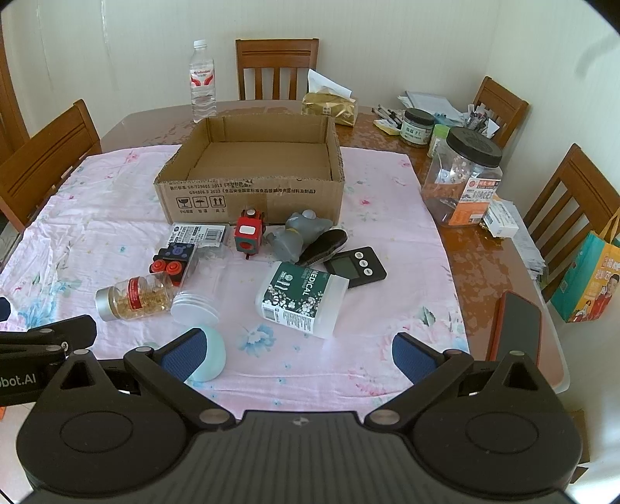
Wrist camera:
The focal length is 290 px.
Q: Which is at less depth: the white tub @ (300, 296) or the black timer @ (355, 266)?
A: The white tub
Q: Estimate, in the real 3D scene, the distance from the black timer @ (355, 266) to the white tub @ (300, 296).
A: 0.101 m
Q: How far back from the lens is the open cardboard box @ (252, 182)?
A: 0.340 m
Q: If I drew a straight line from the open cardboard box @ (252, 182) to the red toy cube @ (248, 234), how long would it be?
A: 0.069 m
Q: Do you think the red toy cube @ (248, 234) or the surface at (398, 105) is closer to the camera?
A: The red toy cube @ (248, 234)
